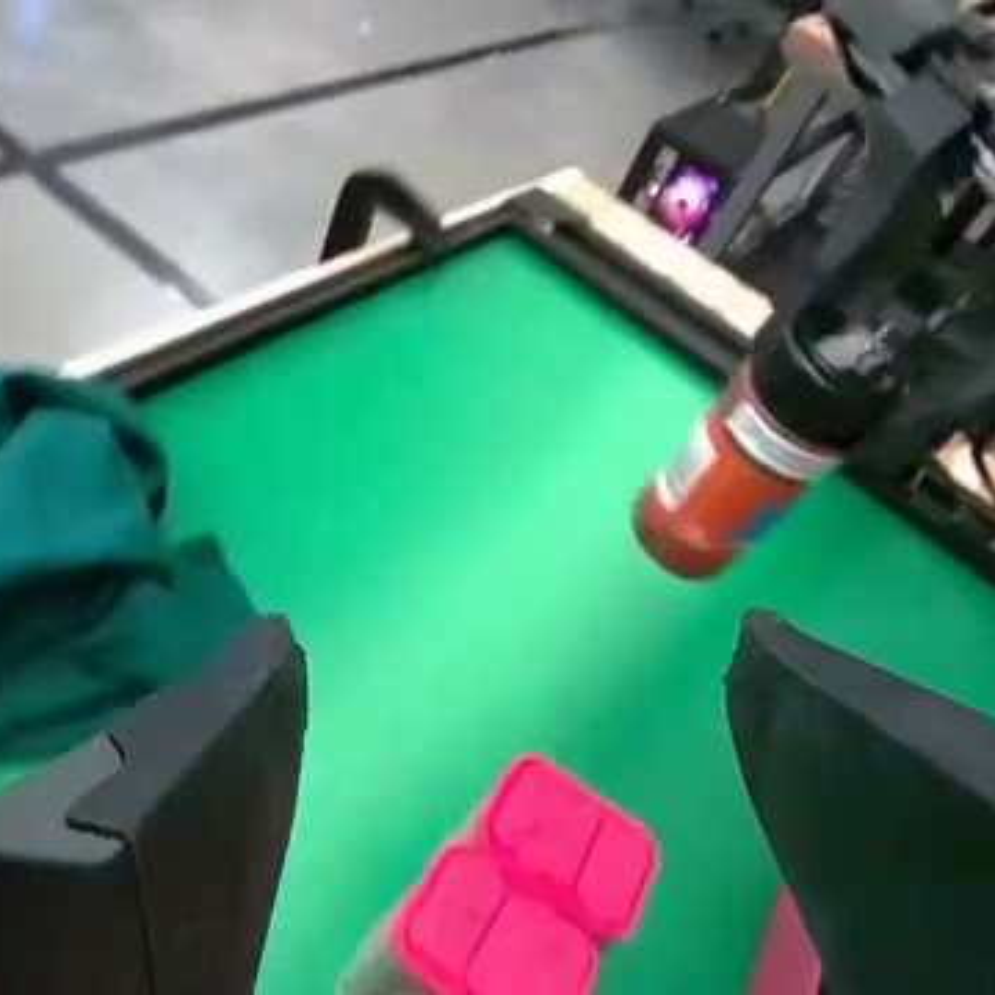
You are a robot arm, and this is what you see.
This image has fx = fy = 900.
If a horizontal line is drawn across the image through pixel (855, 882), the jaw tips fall above it.
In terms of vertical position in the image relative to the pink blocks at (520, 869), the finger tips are further up.
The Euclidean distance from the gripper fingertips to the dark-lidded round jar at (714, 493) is 21.7 centimetres.
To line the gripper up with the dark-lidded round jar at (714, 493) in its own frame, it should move 8.6 centimetres right and 4.5 centimetres down.
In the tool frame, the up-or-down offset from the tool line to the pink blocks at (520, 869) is 17.5 centimetres down.
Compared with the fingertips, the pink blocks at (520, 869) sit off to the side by 2.1 centimetres right.
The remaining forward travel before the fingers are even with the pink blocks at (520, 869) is 15.9 centimetres.
